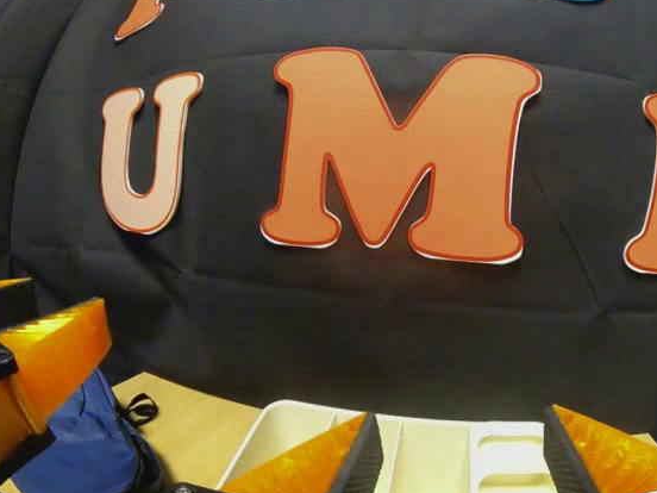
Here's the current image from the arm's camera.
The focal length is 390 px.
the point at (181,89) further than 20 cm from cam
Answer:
Yes
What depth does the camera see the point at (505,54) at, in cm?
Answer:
About 42.2 cm
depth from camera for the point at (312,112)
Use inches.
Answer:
About 20.3 in
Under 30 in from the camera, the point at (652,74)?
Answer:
Yes
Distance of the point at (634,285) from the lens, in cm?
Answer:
About 39.6 cm
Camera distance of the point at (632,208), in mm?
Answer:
About 385 mm
